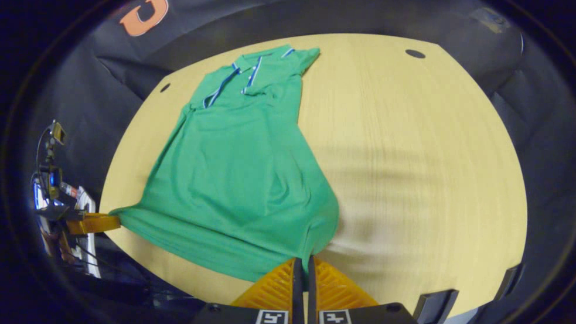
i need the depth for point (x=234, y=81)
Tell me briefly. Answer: About 396 millimetres from the camera.
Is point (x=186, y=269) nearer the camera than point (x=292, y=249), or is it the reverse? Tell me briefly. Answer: That's point (x=292, y=249).
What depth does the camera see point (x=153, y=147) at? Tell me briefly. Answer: The depth is 377 millimetres.
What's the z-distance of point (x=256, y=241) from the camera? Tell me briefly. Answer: It's about 194 millimetres away.
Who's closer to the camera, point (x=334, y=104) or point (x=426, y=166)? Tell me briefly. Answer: point (x=426, y=166)
